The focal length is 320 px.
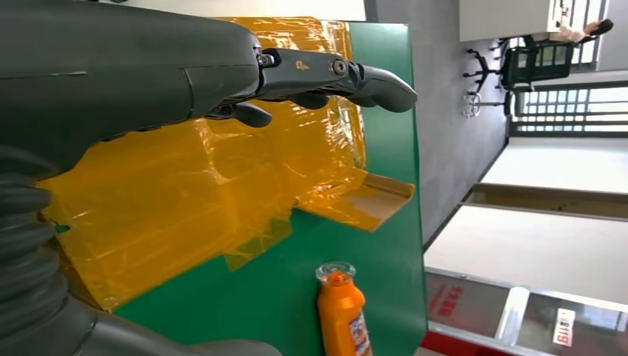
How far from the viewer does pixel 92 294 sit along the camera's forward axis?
10.04 inches

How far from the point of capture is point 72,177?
0.796 feet
